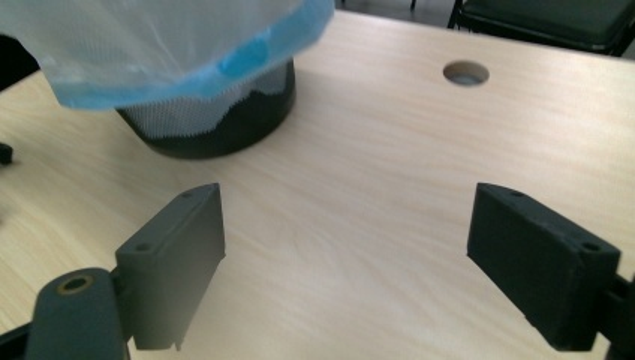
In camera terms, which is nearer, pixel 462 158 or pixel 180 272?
pixel 180 272

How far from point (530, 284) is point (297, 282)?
0.18m

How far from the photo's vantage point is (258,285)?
24.2cm

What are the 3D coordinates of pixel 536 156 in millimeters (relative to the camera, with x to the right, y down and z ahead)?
(194, -20, 285)

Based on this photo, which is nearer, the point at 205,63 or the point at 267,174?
the point at 205,63

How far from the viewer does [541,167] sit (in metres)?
0.28

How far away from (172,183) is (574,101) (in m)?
0.40

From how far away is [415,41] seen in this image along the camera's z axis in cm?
41.0

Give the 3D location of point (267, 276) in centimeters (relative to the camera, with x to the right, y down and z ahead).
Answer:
(-3.7, 7.3, 24.5)

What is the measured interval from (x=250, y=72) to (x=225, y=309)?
0.17 m

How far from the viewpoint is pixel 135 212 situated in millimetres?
298

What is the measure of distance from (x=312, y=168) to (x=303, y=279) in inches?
4.16

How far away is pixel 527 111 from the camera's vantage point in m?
0.32

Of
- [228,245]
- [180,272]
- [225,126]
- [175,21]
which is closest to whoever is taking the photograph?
[180,272]

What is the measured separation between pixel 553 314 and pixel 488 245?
2.4 centimetres

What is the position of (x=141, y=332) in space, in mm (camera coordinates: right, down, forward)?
(-38, 33, 69)

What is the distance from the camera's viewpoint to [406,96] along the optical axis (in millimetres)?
350

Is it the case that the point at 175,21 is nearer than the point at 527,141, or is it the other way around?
the point at 175,21

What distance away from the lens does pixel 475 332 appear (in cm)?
20.8

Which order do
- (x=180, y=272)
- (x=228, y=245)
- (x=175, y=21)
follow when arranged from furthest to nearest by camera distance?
(x=228, y=245) > (x=175, y=21) > (x=180, y=272)

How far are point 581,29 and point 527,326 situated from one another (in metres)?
0.89

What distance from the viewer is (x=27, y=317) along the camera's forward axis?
246 mm

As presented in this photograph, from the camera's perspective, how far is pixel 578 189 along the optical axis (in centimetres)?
26.1
